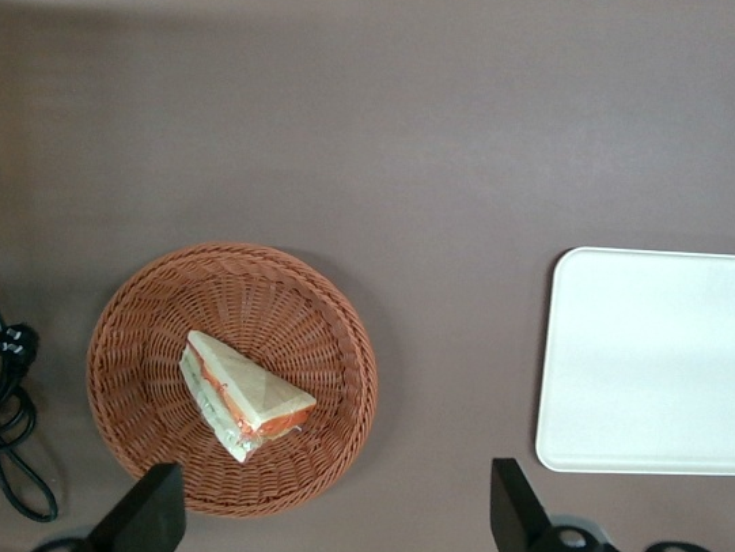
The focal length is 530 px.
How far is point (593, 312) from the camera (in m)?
0.60
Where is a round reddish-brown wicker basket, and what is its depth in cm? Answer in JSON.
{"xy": [307, 309], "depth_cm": 56.5}
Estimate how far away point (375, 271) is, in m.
0.58
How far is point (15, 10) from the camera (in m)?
0.52
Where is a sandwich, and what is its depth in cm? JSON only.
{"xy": [242, 393], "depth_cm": 48.4}
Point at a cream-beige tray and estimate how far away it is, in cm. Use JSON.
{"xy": [686, 359], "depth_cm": 61.1}
